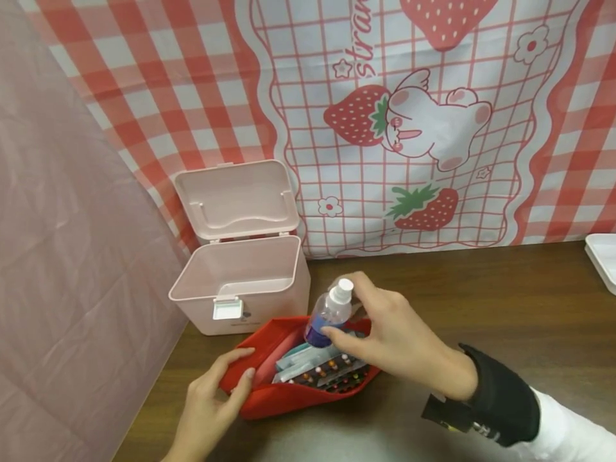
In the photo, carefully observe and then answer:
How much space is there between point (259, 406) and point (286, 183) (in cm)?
39.1

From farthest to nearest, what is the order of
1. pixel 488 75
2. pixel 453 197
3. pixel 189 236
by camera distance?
pixel 189 236
pixel 453 197
pixel 488 75

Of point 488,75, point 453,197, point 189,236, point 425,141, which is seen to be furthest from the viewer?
point 189,236

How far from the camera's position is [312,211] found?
2.047 feet

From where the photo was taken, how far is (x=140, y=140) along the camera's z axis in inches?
20.90

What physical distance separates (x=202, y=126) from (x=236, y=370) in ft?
1.42

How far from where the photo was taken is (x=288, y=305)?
513 mm

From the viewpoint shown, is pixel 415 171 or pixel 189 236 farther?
pixel 189 236

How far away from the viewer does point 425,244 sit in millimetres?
662

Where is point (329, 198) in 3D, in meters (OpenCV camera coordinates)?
(0.042, -0.070, 0.600)

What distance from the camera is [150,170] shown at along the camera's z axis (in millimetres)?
556

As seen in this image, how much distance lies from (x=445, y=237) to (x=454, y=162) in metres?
0.21

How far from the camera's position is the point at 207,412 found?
0.35m

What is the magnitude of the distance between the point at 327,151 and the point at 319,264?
0.30 meters

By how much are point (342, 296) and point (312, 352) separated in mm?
189

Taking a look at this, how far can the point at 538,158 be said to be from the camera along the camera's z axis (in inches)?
19.77

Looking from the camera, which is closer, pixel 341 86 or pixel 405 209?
pixel 341 86

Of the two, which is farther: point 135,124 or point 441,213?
point 441,213

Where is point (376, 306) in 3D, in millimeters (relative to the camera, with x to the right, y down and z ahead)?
(61, 75, 275)

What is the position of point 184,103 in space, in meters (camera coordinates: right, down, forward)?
(-0.202, -0.233, 0.525)

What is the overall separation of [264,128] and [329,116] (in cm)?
11.7

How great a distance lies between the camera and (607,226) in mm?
564

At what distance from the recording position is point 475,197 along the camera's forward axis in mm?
577
